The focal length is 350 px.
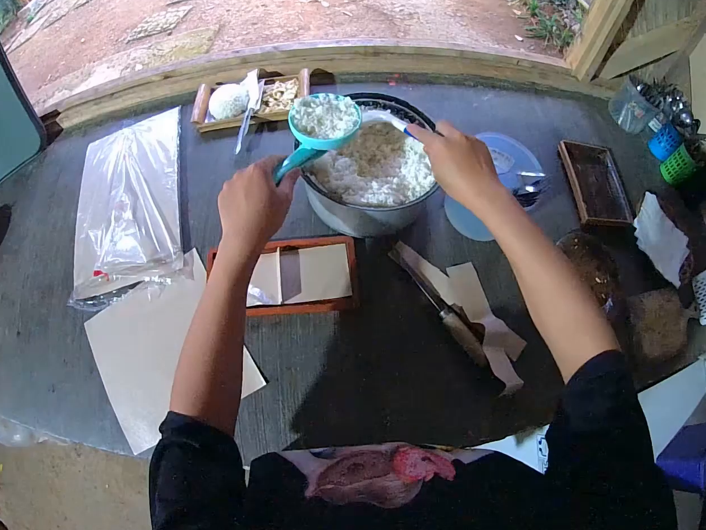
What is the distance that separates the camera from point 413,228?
0.60 m

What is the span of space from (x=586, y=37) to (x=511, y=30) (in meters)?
2.53

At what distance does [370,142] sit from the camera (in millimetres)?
561

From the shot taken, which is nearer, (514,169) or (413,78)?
(514,169)

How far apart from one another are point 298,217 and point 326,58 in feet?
1.34

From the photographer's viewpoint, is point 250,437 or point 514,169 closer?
point 250,437

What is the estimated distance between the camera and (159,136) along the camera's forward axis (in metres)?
0.64

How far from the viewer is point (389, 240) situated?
587 mm

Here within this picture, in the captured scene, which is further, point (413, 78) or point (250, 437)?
point (413, 78)

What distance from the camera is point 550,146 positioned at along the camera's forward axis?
0.69 metres

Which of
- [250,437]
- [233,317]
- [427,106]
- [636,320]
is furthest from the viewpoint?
[427,106]

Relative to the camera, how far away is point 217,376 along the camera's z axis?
32.6cm

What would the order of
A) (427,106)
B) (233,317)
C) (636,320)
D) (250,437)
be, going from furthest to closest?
1. (427,106)
2. (636,320)
3. (250,437)
4. (233,317)

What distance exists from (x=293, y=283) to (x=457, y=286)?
268mm

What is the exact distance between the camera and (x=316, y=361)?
1.697ft

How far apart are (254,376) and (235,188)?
289 millimetres

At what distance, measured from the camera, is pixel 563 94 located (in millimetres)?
744

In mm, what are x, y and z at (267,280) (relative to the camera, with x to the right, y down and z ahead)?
(-138, 26, 549)

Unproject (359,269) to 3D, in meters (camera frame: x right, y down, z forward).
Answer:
(0.010, 0.007, 0.563)

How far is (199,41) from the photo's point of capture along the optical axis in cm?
229.9

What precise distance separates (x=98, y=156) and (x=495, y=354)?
3.073 feet

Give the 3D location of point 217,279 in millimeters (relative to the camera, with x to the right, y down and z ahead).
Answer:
(-144, 16, 349)

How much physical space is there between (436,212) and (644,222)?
1.762ft
